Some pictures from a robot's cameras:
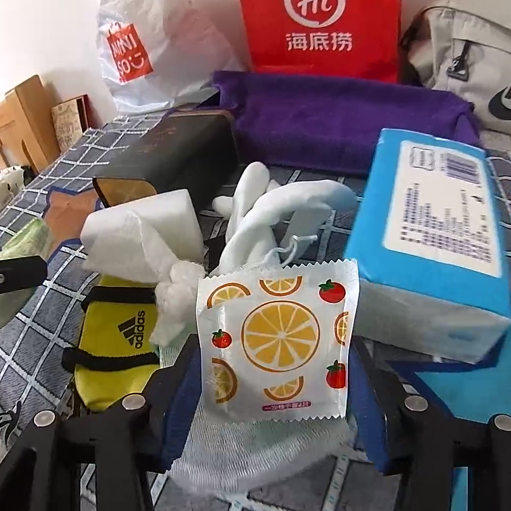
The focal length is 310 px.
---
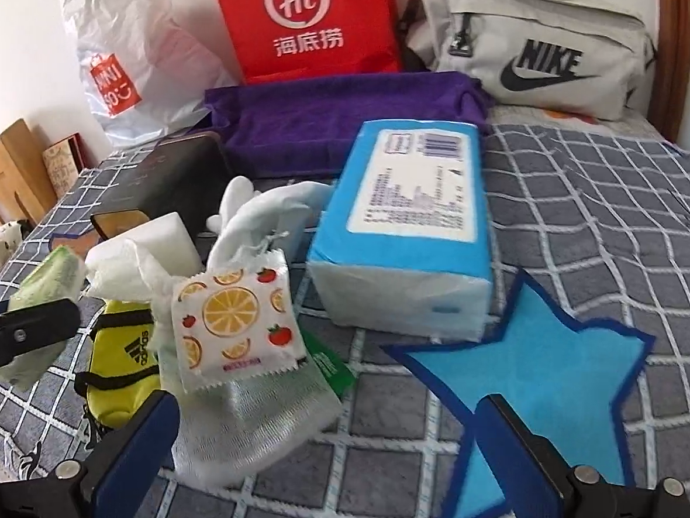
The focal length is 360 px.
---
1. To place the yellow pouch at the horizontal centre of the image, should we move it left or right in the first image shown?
right
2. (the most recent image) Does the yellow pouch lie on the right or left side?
left
